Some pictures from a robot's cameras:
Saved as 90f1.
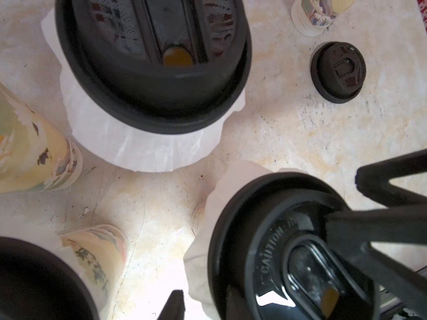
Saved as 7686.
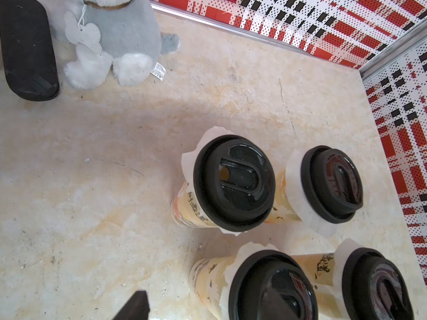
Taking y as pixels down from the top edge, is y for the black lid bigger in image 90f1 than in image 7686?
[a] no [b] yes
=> [a]
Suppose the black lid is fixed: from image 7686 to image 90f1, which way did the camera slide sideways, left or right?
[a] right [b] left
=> [b]
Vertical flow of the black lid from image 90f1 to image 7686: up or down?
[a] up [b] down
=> [b]
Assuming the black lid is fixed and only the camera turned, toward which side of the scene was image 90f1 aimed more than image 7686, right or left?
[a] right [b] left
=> [b]
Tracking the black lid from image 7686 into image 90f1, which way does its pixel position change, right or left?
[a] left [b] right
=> [b]
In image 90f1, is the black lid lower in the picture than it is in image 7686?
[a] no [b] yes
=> [a]
